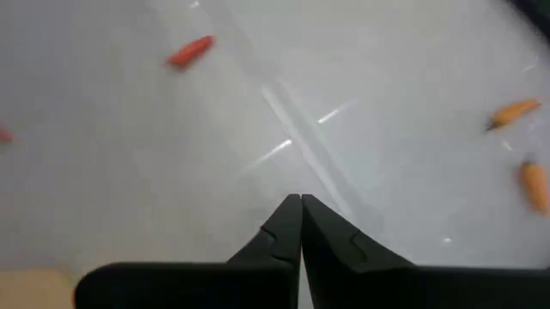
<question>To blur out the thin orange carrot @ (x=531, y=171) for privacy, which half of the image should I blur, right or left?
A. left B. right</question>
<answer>B</answer>
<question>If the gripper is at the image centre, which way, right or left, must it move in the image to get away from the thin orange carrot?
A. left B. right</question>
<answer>A</answer>
